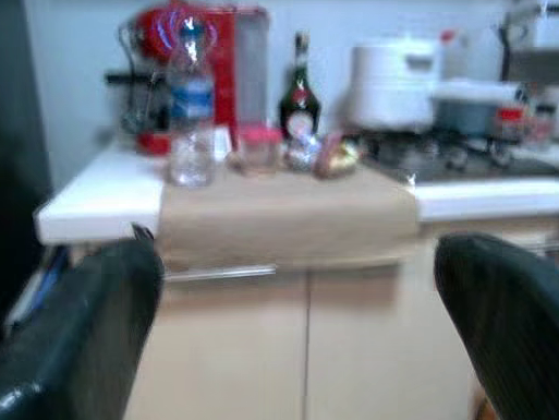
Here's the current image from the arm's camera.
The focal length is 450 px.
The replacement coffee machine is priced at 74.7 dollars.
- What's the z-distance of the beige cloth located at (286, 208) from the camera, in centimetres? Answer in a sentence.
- Seen from the camera, the beige cloth located at (286, 208) lies at a depth of 55.4 centimetres.
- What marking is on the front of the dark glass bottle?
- A pale label with red on it
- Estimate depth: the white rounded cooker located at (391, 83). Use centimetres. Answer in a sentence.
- As far as I can tell, the white rounded cooker located at (391, 83) is 87.6 centimetres from the camera.
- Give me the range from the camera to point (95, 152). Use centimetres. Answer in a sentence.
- The estimated depth of point (95, 152) from the camera is 102.6 centimetres.
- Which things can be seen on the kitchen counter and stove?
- A coffee-machine-like appliance, a clear plastic bottle, a dark glass bottle, a lidded cup, shiny wrapped items, pots and jars.
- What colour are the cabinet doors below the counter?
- Pale beige
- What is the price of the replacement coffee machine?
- 74.7 dollars
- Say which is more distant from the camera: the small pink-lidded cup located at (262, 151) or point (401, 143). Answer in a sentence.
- Depth comparison of the small pink-lidded cup located at (262, 151) and point (401, 143): the farther is point (401, 143).
